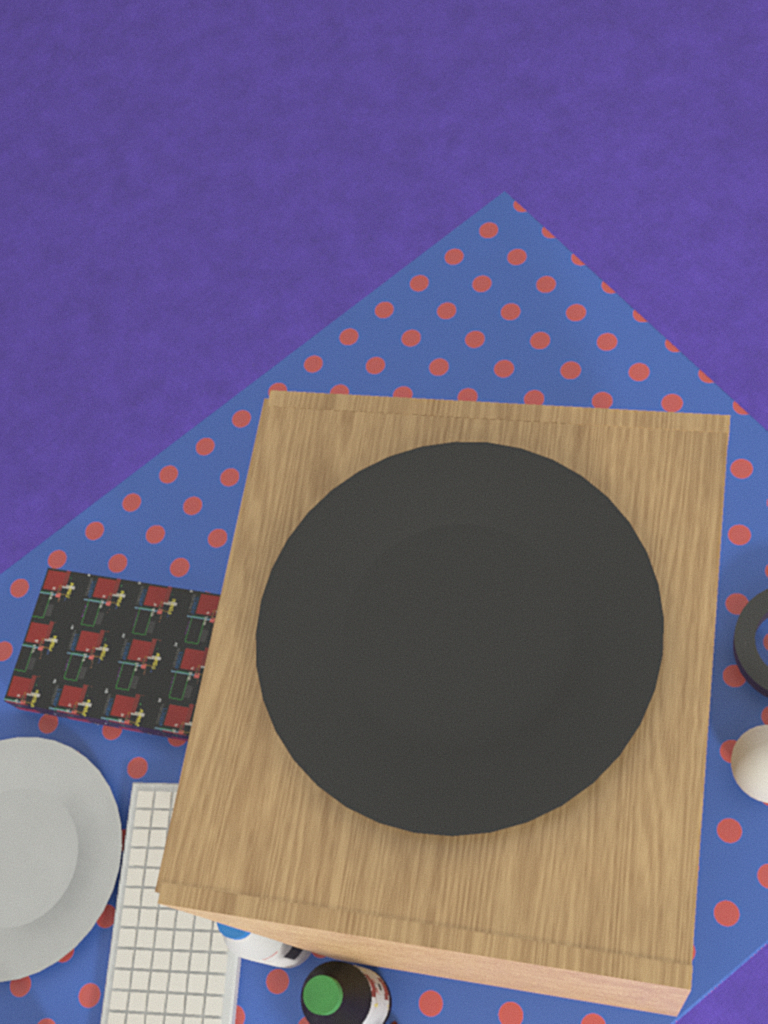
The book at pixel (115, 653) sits 1.32 m from the camera.
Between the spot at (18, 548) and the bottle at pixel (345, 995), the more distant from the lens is the spot at (18, 548).
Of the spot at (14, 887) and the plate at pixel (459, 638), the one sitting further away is the spot at (14, 887).
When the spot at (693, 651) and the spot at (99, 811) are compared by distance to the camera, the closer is the spot at (693, 651).
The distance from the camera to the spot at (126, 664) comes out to 1.31 m.
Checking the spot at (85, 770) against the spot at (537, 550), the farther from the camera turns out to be the spot at (85, 770).
